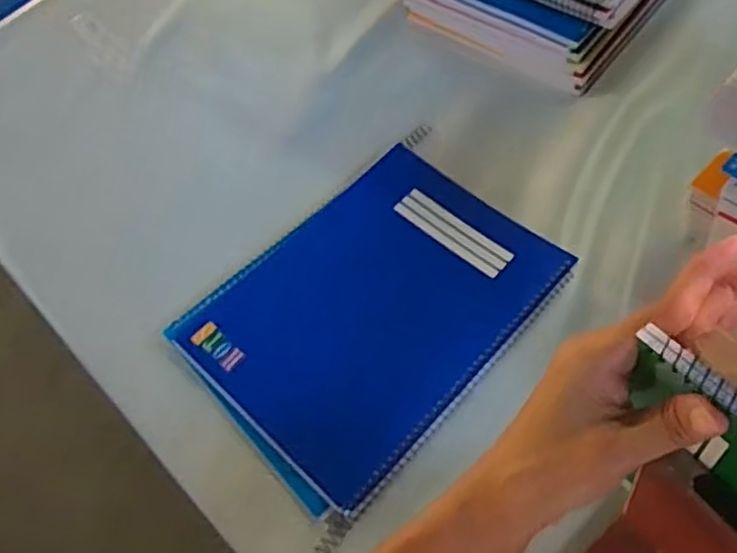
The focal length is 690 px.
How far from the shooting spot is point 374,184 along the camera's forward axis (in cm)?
61.5

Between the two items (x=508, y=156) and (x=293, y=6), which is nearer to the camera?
(x=508, y=156)

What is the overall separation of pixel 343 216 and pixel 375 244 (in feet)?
0.136

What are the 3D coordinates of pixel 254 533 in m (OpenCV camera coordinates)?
(-0.077, 0.181, 0.513)

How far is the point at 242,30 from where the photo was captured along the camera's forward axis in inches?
31.42

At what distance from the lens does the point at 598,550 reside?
42.7cm

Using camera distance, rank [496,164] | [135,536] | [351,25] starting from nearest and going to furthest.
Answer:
1. [496,164]
2. [351,25]
3. [135,536]

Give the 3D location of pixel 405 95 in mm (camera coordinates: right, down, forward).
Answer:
(40, -186, 709)

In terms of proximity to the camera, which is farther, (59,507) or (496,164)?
(59,507)

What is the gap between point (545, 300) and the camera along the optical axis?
51.7 centimetres

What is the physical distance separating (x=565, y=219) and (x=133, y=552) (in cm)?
133.6

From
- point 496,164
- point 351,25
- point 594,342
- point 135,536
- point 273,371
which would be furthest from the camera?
point 135,536

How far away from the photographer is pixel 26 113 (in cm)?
82.7

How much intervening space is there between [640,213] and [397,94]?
28.0 centimetres

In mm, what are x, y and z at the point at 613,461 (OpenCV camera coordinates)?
(105, 79, 286)

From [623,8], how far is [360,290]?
34.7cm

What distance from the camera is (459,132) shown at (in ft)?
2.108

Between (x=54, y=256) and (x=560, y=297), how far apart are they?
558 millimetres

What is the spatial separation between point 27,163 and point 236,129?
0.875ft

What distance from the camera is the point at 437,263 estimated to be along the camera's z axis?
56.7 centimetres

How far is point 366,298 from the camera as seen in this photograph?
567 millimetres

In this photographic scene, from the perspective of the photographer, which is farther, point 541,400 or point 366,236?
point 366,236

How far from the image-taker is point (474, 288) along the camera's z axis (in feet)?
1.788
